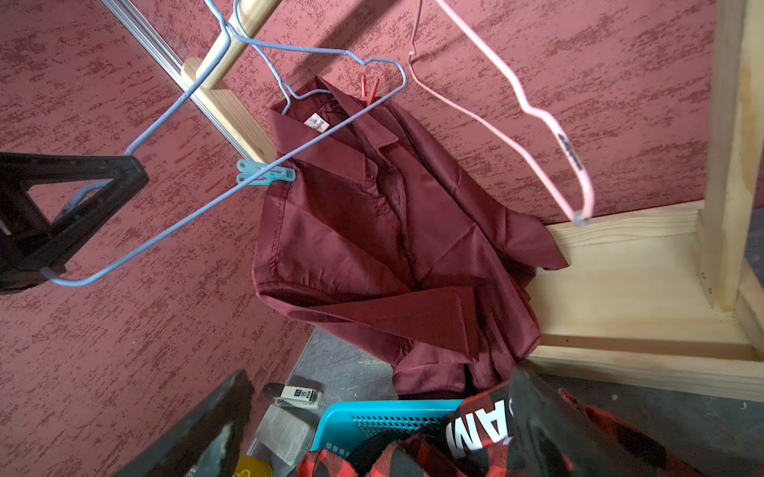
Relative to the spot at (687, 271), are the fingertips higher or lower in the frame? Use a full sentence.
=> The fingertips are lower in the frame.
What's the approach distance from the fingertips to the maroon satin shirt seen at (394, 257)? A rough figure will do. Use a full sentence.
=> The fingertips would draw level with the maroon satin shirt after a forward move of 28 cm.
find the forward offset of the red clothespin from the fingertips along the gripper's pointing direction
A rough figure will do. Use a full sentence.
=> The gripper's remaining advance to be level with the red clothespin is 43 cm.
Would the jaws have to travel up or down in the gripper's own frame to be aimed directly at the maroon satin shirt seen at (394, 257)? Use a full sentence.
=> In the gripper frame, the vertical direction toward the maroon satin shirt seen at (394, 257) is down.
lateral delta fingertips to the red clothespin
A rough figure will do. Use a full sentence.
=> In the left-right direction, the red clothespin is displaced from the claw by 2 cm left.
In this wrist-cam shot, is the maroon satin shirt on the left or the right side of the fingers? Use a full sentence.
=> For alignment with the maroon satin shirt, the direction of travel is right.
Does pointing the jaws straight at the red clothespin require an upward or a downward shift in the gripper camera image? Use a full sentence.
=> From the wrist cam's viewpoint, getting the tool on the red clothespin means going up.
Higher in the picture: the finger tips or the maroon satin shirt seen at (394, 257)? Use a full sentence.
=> The maroon satin shirt seen at (394, 257) is higher in the picture.
